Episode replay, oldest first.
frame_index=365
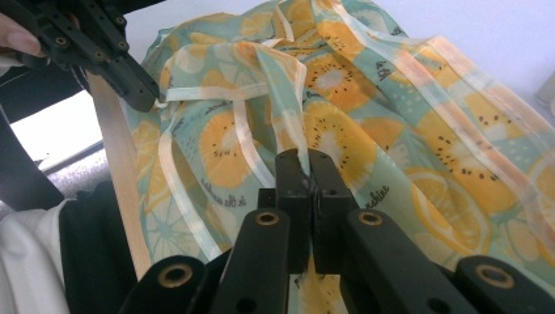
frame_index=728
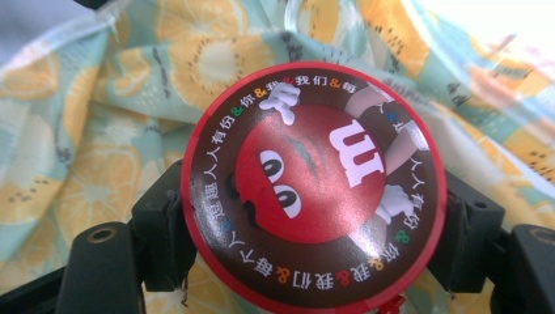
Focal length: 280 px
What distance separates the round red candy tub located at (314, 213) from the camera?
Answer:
7 cm
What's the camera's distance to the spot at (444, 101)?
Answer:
13 cm
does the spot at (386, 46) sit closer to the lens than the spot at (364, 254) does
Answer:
no
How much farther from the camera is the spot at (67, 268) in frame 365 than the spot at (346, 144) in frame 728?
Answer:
20 cm
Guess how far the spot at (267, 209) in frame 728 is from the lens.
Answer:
7 cm
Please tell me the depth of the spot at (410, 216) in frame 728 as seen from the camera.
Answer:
7 cm
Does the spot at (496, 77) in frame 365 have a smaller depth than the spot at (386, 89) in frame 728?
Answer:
no
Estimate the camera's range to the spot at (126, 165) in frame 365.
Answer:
25 cm
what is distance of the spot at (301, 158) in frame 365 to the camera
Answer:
11 cm
